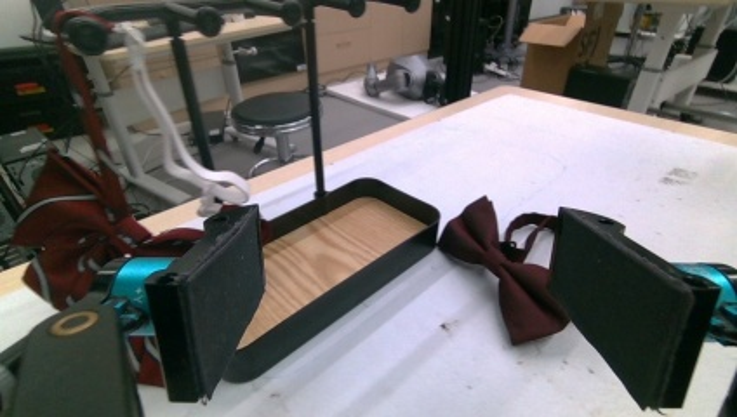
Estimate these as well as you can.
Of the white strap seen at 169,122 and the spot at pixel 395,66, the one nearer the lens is the white strap seen at 169,122.
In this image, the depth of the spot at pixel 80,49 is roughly 140 millimeters.
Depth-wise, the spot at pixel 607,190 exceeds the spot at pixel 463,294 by 118 millimeters.
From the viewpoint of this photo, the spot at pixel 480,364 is 227 millimeters away.
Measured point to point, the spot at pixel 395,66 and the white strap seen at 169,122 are 2562 millimeters apart.
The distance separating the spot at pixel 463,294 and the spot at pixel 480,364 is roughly 56 millimeters.
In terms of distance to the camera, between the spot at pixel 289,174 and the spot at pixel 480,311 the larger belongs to the spot at pixel 289,174.
